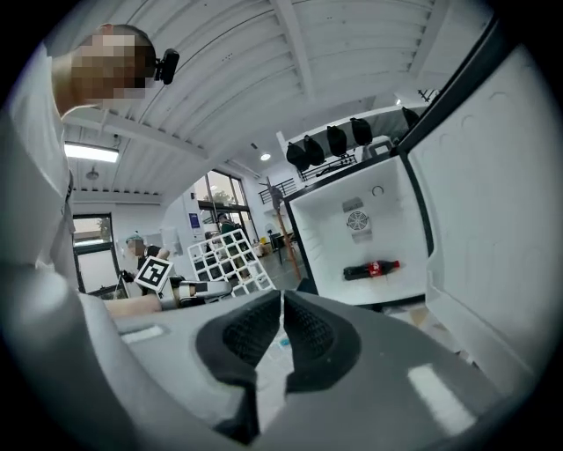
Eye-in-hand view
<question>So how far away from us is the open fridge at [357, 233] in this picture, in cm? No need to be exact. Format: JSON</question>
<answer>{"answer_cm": 55}</answer>
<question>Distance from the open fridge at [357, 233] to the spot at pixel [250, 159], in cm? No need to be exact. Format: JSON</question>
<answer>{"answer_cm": 627}</answer>
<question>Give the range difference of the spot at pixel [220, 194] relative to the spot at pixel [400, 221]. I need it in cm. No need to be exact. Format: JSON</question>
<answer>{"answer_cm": 490}</answer>
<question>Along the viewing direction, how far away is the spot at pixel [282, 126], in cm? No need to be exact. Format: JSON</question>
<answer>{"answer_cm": 198}</answer>
